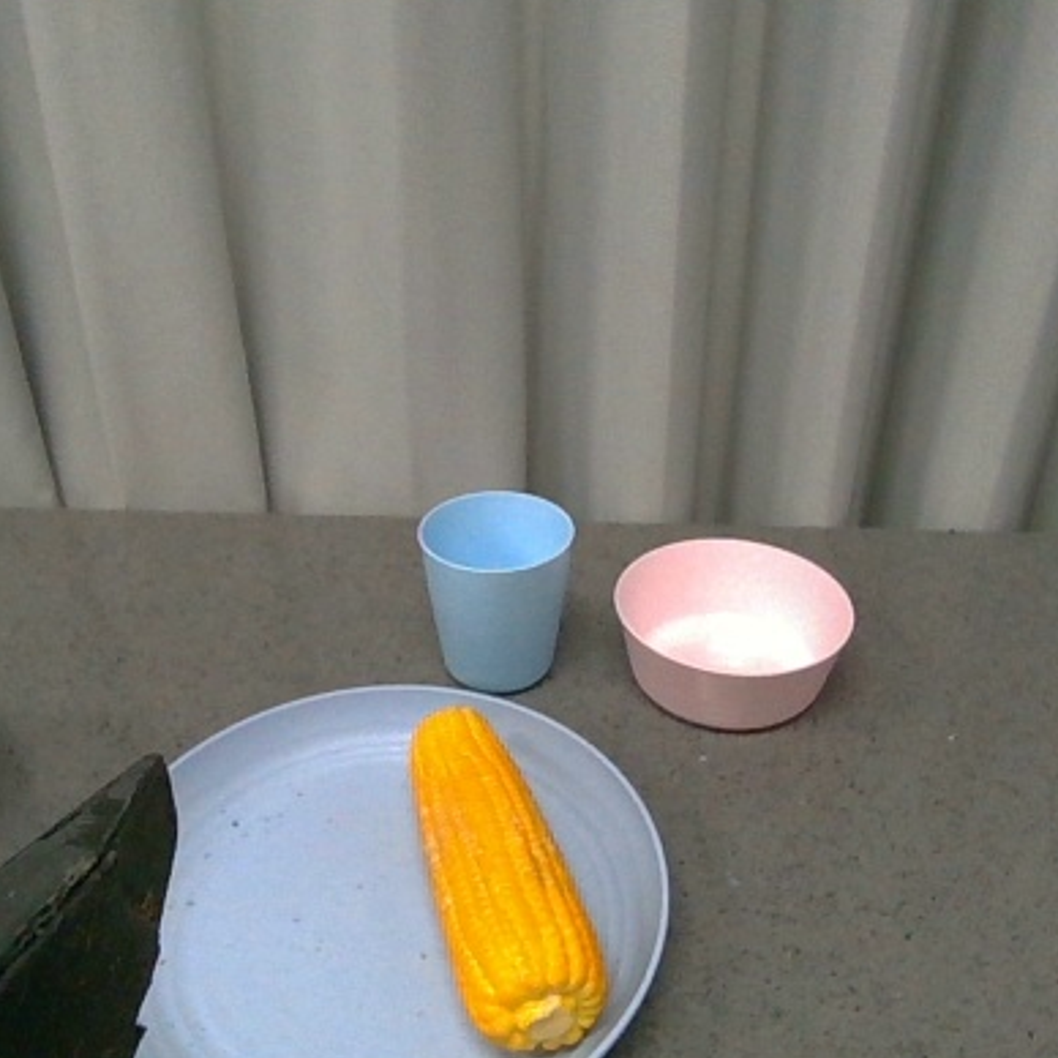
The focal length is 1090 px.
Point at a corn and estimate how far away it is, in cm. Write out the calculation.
Pixel: (503, 873)
Edge pixels: (434, 903), (566, 859)
Size in the image = √((566 - 434)² + (903 - 859)²) = 139 px
Physical size ≈ 5.1 cm
Distance from the camera = focal length × physical size / size in the image = 1090 × 5.1 / 139 = 40.0 cm
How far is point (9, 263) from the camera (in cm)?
66.4
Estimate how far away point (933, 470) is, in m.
0.71
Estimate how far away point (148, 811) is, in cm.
9.3
